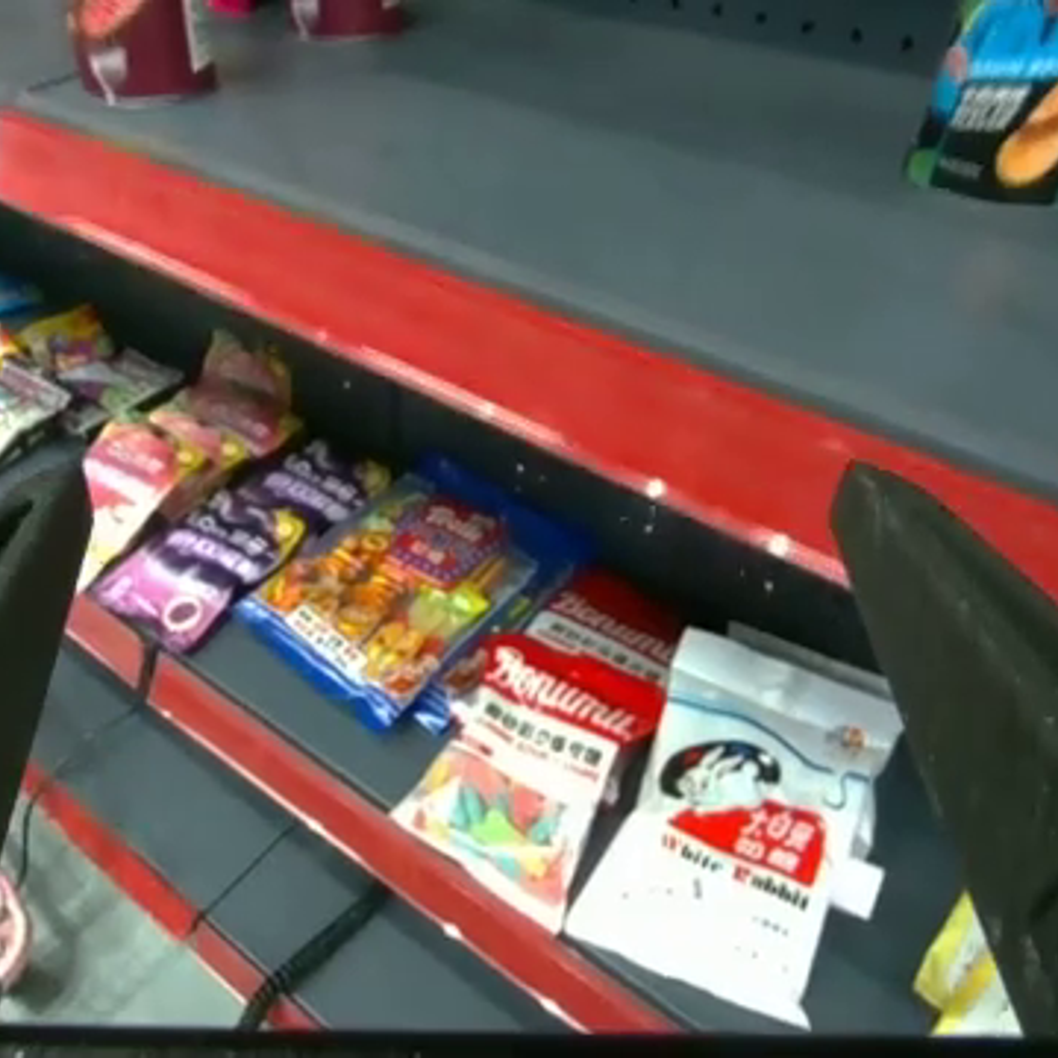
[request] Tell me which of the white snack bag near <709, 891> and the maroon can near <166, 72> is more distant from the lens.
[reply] white snack bag
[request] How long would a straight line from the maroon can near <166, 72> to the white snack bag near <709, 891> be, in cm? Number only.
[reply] 53.7
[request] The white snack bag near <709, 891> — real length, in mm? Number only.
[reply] 214
